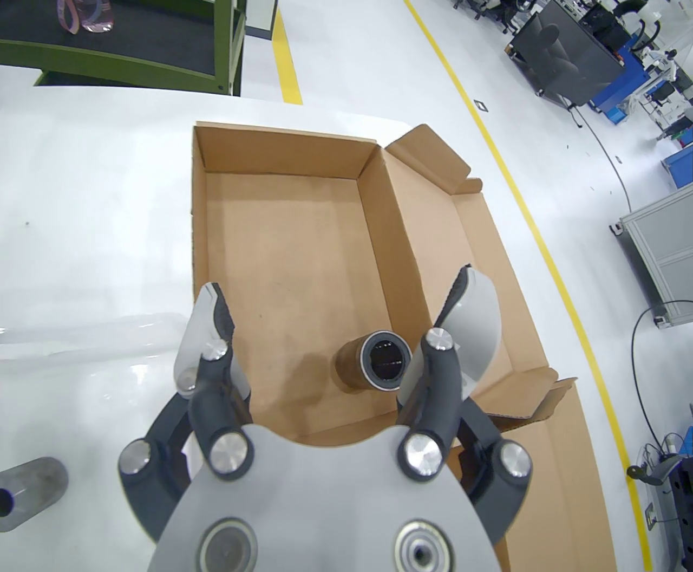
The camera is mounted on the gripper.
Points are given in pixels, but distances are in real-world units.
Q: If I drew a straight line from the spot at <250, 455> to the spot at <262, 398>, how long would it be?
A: 21.5 centimeters.
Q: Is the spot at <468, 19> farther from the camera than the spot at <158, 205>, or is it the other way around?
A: The spot at <468, 19>.
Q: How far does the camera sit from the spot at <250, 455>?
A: 5.6 centimeters.
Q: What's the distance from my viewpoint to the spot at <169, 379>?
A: 23.4 centimeters.
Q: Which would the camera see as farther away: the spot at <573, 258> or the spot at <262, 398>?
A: The spot at <573, 258>.
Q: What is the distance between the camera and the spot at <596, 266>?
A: 176.9 centimeters.
